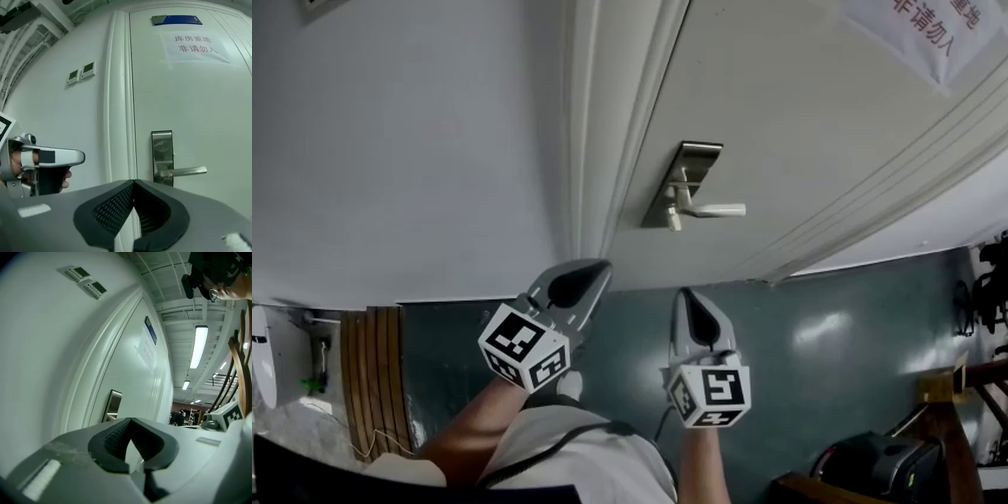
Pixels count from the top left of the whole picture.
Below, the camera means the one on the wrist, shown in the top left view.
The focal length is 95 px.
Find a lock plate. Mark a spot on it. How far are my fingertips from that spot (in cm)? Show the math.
Where the fingertips would meet: pixel (128, 178), depth: about 10.7 cm
Lock plate: pixel (162, 147), depth: about 30.4 cm
Ahead = object depth - fingertip depth = 30.4 - 10.7 = 19.7 cm
Right of the fingertips: about 9.7 cm
Down from the fingertips: about -0.8 cm
Distance = sqrt(ahead^2 + right^2 + down^2) = sqrt(19.7^2 + 9.7^2 + (-0.8)^2) = 22.0 cm
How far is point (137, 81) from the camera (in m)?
0.344
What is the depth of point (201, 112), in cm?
27.8
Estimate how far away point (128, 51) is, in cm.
35.5
